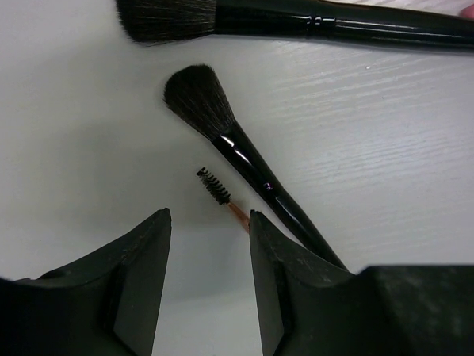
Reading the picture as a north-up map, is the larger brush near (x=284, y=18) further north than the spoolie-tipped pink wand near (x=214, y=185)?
Yes
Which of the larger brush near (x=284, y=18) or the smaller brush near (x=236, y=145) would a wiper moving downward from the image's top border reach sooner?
The larger brush
